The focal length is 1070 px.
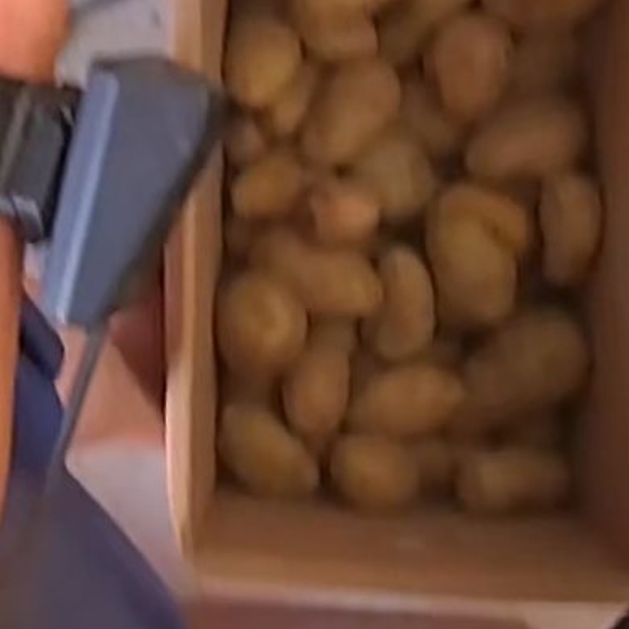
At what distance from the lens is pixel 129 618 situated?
392 mm

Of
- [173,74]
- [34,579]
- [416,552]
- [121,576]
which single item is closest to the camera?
[173,74]

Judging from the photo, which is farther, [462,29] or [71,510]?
[462,29]

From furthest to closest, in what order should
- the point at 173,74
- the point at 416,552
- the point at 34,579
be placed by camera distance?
the point at 416,552, the point at 34,579, the point at 173,74

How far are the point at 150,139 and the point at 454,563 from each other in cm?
45.0

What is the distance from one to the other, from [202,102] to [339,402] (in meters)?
0.467

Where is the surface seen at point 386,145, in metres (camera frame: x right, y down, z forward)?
(0.048, -0.114, 0.726)

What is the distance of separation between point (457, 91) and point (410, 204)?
81 mm

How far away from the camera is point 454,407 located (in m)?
0.717

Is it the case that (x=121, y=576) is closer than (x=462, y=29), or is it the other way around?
(x=121, y=576)

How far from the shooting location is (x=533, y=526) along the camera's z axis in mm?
707

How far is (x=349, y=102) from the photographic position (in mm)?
705

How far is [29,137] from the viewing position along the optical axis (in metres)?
0.260

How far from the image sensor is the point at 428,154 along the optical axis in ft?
2.482

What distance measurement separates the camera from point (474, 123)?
0.723m

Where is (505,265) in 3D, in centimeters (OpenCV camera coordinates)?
(12.2, -3.2, 69.8)

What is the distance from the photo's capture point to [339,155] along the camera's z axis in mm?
703

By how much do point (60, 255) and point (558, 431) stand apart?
55.6cm

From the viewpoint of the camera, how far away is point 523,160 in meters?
0.729

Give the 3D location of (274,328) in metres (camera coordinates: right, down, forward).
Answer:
(-0.025, 0.008, 0.669)

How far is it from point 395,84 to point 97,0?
224mm

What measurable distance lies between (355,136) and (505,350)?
6.81 inches

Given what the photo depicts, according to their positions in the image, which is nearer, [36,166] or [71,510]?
[36,166]
